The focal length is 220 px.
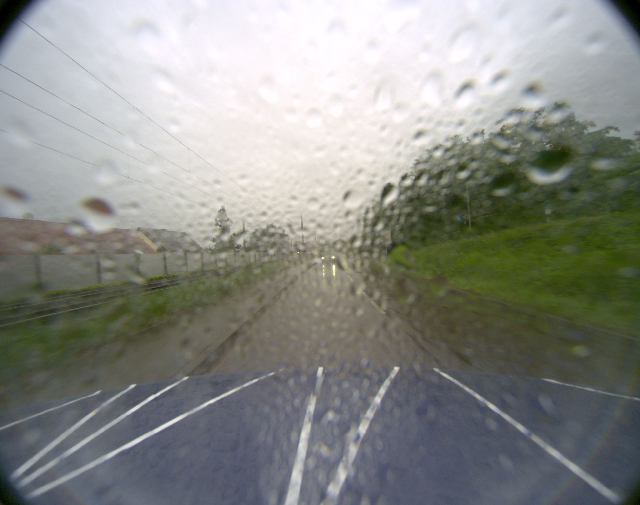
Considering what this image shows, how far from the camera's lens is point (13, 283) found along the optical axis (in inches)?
355

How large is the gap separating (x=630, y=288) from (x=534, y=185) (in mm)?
18137

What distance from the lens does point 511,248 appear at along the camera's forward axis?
927cm

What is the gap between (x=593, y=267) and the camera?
5074mm

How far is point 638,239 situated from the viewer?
5800 millimetres

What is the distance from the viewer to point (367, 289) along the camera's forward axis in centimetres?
970

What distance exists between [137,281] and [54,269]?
172 inches

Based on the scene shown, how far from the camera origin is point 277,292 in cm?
873

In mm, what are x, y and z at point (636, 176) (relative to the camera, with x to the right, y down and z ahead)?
(14494, -3588, 10331)

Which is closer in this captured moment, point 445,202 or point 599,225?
point 599,225

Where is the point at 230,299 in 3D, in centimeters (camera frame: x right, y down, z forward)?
(-328, 161, 808)

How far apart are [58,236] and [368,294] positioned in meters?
33.4

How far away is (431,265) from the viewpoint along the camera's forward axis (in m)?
11.5

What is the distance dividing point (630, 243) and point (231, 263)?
3001 cm

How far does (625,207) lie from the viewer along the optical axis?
11016 millimetres

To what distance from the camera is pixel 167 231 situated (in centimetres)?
4266

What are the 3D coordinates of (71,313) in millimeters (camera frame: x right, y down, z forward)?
(-8644, 2040, 7787)

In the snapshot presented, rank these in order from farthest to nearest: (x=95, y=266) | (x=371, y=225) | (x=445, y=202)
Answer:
1. (x=371, y=225)
2. (x=445, y=202)
3. (x=95, y=266)

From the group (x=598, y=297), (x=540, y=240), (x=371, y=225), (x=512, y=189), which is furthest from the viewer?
(x=371, y=225)

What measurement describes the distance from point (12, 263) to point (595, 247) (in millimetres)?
20359

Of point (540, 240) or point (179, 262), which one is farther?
point (179, 262)

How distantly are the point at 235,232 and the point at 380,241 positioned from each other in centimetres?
3361

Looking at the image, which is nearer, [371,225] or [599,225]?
[599,225]
